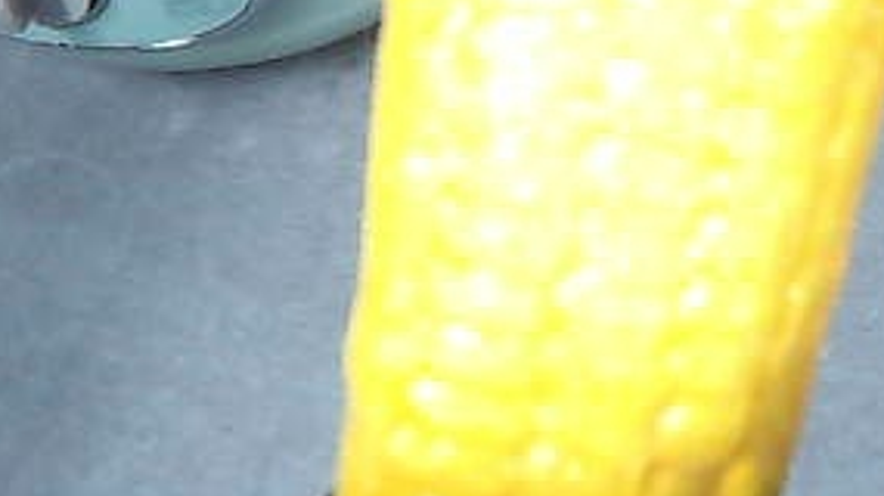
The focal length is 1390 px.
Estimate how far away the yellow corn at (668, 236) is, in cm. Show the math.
Real span ≈ 3.3 cm
Edges: (369, 210), (847, 253)
Span in the image = √((847 − 369)² + (253 − 210)²) = 480 px
Distance from the camera = focal length × real span / span in the image = 1390 × 3.3 / 480 = 9.6 cm
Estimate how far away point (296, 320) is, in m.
0.397
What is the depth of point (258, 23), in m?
0.383
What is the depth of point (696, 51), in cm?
8.8
